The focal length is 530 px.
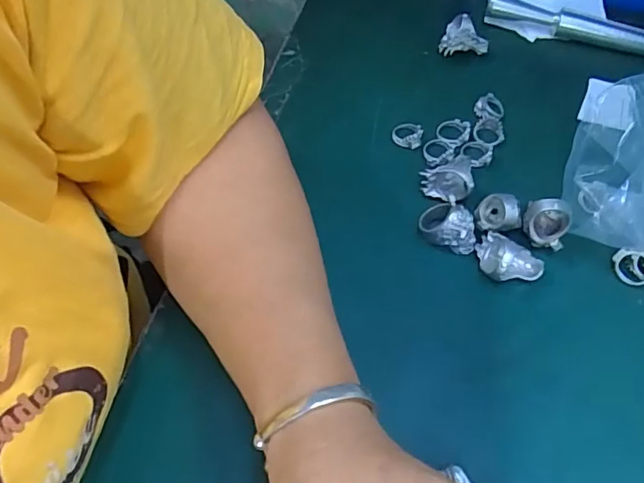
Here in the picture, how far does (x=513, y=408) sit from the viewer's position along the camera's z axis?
0.904ft

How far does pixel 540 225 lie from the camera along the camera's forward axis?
326mm

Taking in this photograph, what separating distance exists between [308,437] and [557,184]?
238 millimetres

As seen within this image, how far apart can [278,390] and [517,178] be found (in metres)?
0.228

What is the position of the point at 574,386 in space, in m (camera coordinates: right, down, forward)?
(0.138, 0.078, 0.281)

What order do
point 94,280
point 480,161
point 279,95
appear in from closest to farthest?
point 94,280 → point 480,161 → point 279,95

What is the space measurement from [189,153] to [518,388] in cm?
20.7

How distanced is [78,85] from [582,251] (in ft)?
0.955

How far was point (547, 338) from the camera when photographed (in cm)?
29.5

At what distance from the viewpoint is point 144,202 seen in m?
0.239

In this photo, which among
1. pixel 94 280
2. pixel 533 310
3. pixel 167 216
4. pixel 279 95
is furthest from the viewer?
pixel 279 95

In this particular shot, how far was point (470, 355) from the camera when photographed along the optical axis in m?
0.289

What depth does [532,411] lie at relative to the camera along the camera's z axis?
27.4 centimetres

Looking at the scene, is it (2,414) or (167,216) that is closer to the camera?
(2,414)

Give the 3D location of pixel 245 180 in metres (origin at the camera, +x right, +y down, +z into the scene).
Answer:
(-0.035, -0.030, 0.258)

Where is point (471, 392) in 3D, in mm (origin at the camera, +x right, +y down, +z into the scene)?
(81, 80, 281)

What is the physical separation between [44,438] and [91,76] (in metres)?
0.131

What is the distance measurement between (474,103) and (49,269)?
0.992 feet

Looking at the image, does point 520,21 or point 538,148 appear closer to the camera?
point 538,148

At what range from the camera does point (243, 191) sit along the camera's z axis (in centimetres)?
25.5

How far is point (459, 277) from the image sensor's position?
1.033ft

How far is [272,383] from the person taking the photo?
0.217 meters

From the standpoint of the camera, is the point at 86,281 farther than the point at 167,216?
No
